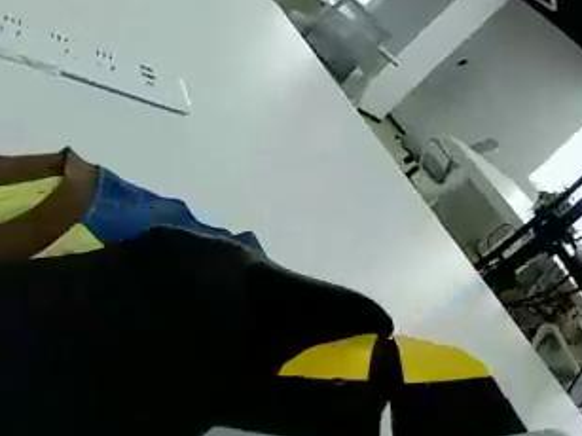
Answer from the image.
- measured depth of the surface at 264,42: 23.6 inches
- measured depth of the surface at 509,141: 162.7 inches
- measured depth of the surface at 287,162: 14.8 inches
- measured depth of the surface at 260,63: 20.2 inches
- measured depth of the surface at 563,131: 147.3 inches
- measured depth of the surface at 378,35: 98.6 inches
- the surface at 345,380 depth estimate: 3.6 inches
